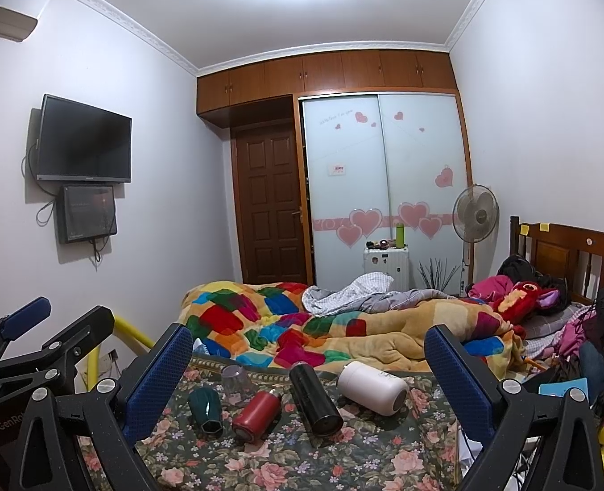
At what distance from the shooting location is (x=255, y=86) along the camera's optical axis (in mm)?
2285

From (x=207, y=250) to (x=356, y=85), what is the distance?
2.118m

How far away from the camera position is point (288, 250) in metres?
3.091

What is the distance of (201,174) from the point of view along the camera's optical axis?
2563 mm

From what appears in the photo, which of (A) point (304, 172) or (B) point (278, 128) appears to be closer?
(A) point (304, 172)

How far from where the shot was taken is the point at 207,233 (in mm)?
2651

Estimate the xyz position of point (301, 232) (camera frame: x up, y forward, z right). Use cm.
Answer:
(14.4, 302.8, -0.3)

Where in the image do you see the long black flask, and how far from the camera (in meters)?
(316, 399), 0.465 meters

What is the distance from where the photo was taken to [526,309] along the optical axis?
81.8 cm

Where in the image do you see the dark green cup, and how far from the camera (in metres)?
(205, 406), 0.459 metres

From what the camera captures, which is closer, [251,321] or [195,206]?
[251,321]

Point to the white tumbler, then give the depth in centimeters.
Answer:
[372, 387], 46.2 centimeters

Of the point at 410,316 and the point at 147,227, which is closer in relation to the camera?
the point at 410,316

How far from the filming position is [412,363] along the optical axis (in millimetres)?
763

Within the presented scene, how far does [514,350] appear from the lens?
696mm

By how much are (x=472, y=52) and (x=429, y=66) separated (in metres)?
0.546

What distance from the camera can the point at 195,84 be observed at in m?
2.324

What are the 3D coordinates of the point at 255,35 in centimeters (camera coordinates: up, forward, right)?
(178.8, 182.7, -40.2)

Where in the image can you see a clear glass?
(235, 377)

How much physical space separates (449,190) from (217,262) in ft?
7.858

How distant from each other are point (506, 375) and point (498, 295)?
590mm

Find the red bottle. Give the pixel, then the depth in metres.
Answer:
[255,409], 0.454 metres
